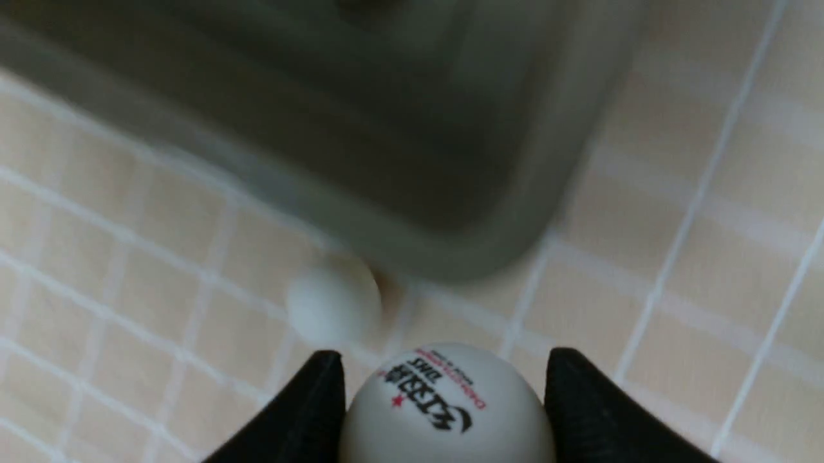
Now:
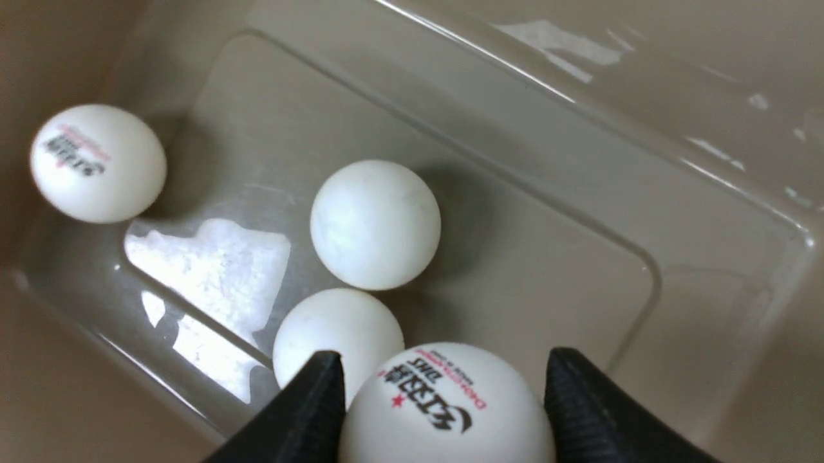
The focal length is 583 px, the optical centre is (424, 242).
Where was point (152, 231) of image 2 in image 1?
out of view
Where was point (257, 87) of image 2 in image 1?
out of view
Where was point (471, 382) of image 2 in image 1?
moved
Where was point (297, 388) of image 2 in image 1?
on the gripper
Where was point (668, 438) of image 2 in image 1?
on the gripper
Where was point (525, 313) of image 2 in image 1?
out of view
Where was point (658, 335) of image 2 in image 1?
out of view
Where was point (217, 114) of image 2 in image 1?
out of view
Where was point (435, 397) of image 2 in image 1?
moved
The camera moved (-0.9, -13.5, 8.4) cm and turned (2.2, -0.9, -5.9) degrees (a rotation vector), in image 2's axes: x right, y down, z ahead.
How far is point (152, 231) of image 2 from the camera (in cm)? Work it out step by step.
In image 1: out of view, so can't triangulate
Estimated depth: about 21.3 cm
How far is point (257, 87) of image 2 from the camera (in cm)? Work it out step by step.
In image 1: out of view, so can't triangulate
Estimated depth: about 21.0 cm
